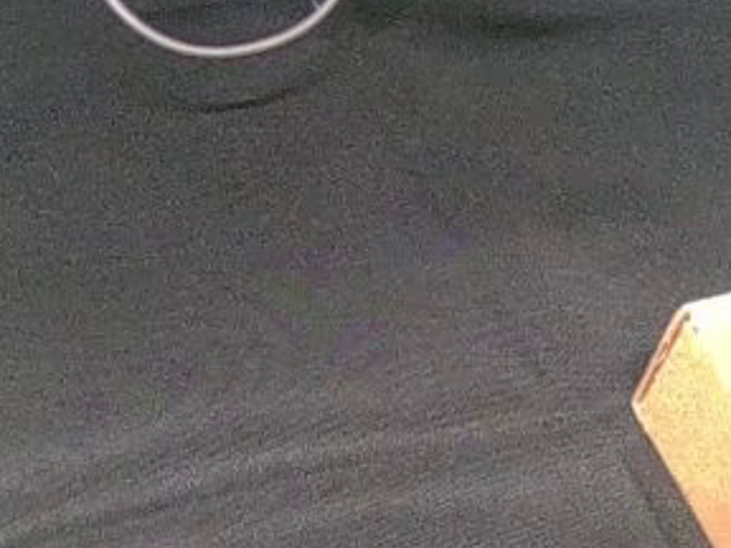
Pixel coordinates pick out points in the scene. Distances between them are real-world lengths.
Based on this photo, what's the distance between the spot at pixel (392,435) and the spot at pixel (694,143)? Use a full sentence.
=> As the crow flies, the spot at pixel (392,435) to the spot at pixel (694,143) is 15.5cm.
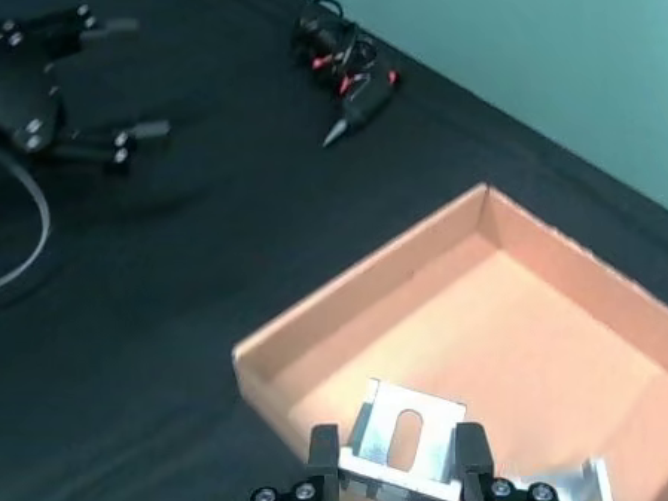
Based on this photo, what's the distance between the box floor @ (531,324) and the spot at pixel (17,367)? Use a full sentence.
=> As the crow flies, the box floor @ (531,324) to the spot at pixel (17,367) is 30.2cm.
